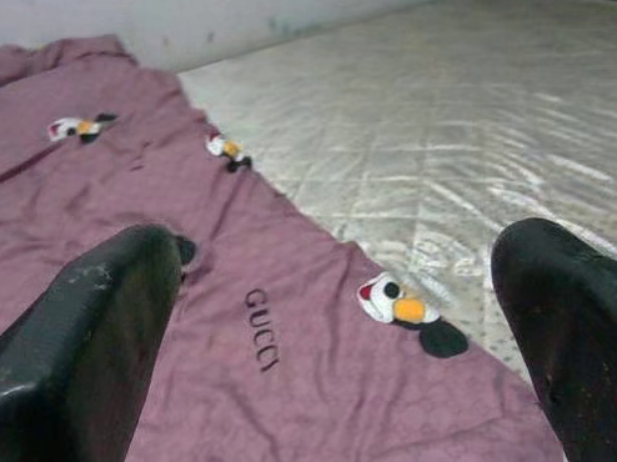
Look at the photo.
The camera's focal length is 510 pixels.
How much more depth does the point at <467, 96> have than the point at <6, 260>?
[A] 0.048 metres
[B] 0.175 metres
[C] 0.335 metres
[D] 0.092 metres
C
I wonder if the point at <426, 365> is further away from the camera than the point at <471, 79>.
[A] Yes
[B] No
B
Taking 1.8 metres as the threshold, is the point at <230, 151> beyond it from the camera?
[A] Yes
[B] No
B
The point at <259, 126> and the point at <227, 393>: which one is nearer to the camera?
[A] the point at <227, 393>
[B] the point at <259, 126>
A
